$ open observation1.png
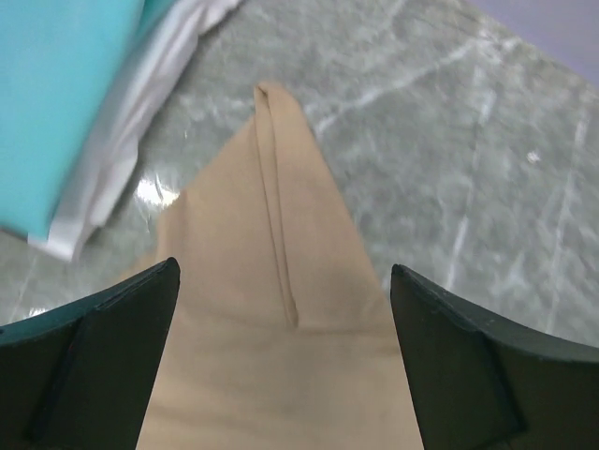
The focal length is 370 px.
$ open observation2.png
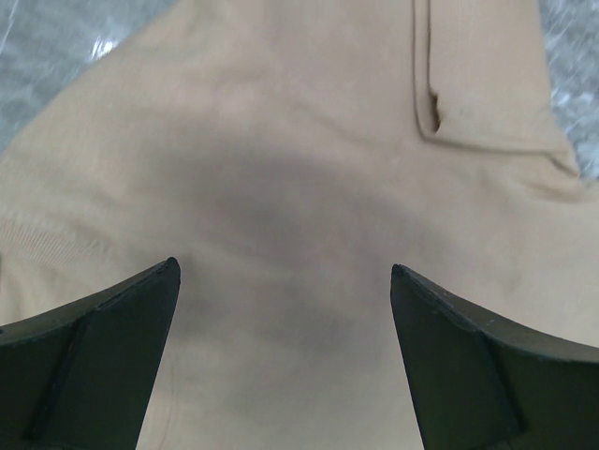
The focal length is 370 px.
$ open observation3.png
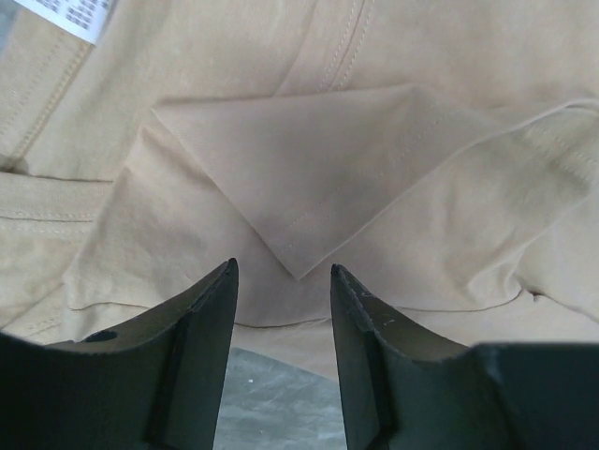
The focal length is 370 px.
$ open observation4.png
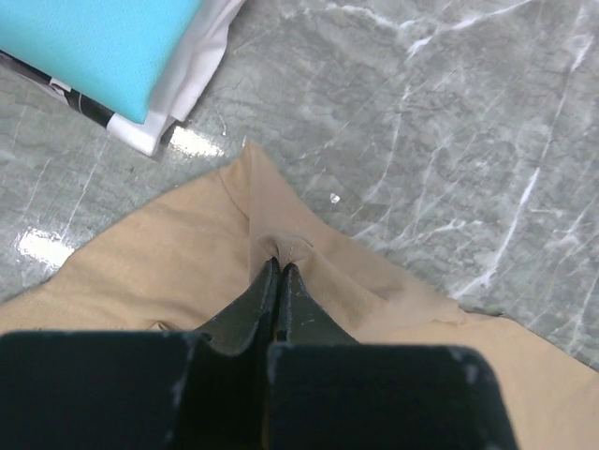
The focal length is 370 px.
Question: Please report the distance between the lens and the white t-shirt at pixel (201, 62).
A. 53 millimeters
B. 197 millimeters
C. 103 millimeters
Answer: B.

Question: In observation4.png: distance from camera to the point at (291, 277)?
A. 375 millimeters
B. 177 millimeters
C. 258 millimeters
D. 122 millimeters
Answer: D.

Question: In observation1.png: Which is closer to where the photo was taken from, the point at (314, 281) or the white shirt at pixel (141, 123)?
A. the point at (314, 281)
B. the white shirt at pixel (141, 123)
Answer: B.

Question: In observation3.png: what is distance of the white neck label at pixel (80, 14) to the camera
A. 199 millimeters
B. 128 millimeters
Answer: B.

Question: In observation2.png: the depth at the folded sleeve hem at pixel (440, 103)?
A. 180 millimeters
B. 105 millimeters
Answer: A.

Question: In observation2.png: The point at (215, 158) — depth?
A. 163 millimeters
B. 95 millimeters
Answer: A.

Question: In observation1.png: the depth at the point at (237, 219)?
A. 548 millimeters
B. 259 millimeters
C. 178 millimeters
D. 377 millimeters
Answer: B.

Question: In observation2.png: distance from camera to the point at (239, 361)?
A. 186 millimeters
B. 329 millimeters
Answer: A.

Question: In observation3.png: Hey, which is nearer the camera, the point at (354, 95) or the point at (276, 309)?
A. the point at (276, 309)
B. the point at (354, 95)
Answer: B.

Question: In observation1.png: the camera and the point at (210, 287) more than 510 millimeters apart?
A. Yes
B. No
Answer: B.

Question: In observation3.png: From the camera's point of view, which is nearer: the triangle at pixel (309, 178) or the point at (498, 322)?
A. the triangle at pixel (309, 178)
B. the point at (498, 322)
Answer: A.

